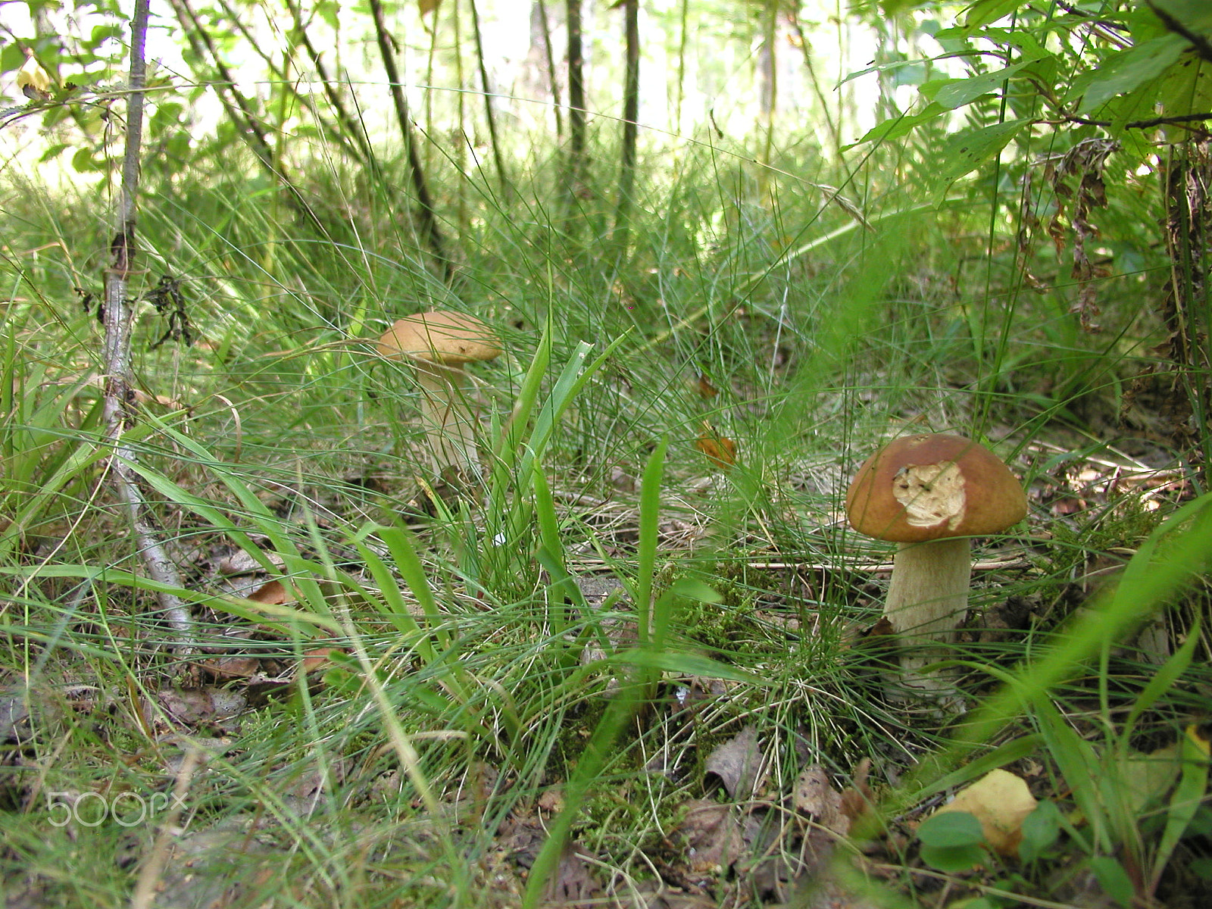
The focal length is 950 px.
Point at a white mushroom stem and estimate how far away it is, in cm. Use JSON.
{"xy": [927, 612], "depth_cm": 50.2}
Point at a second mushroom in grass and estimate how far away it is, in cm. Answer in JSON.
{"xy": [931, 536], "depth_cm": 44.8}
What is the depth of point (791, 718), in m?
0.469
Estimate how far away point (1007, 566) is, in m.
0.568
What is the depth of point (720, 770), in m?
0.460
